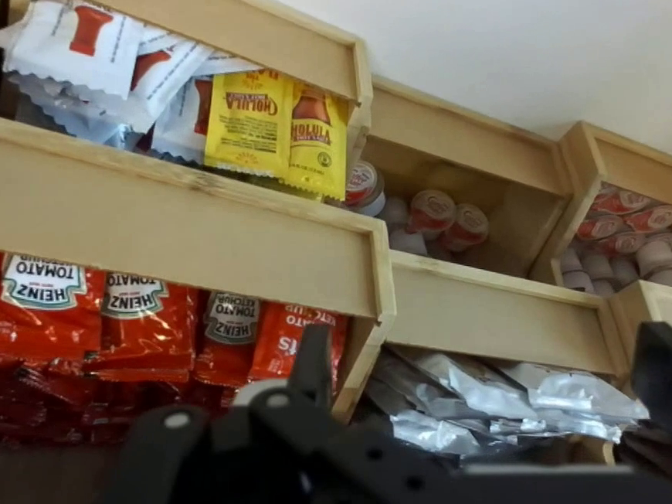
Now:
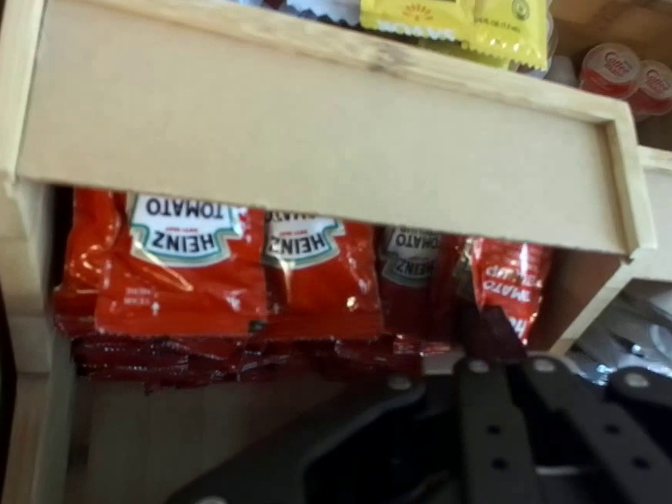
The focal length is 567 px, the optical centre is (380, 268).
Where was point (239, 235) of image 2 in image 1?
[84, 291]
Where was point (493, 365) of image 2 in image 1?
moved
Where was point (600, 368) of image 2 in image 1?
[394, 425]
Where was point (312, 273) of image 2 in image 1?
[141, 322]
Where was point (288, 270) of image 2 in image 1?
[123, 320]
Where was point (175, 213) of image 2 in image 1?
[37, 273]
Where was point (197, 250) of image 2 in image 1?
[51, 300]
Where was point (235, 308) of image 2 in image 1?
[76, 341]
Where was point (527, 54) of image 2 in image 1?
[329, 189]
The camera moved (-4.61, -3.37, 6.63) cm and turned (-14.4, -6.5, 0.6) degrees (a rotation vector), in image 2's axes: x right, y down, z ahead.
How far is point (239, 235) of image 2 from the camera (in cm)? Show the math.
Same point in image 1: (84, 291)
Lens distortion: small
Corrected for the turn = (84, 291) rotated by (14.4, 6.5, -0.6) degrees = (156, 152)
Disparity in x = 156 − 239 = -83 px
Pixels from centre = 156 − 380 = -224 px
Depth = (focal length × move right − pixels from centre × move ahead) / disparity = (567 × (-4.61) − (-224) × 6.63) / (-83) = (-2613.87 − (-1485.12)) / (-83) = -1128.75 / (-83) = 13.6 cm
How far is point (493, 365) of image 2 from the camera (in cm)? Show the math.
Same point in image 1: it moved, so can't triangulate
Estimated depth ≈ 12.9 cm
